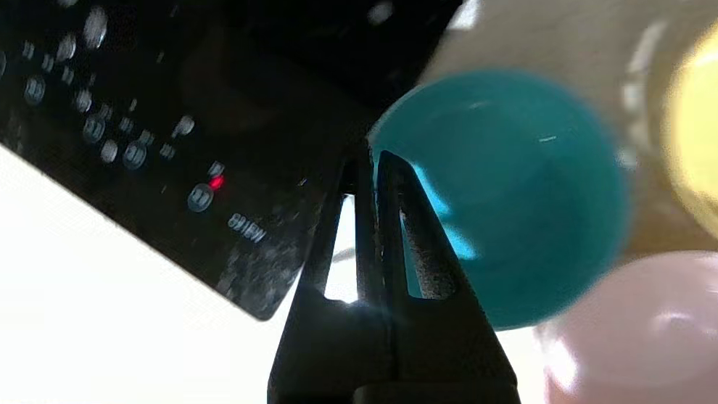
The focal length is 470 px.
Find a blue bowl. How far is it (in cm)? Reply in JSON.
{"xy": [505, 145], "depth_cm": 23.2}
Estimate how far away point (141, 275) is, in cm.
27.1
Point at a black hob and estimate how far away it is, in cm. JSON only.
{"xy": [195, 47], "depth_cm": 24.9}
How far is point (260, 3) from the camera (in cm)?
24.2
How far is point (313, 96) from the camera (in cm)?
24.4
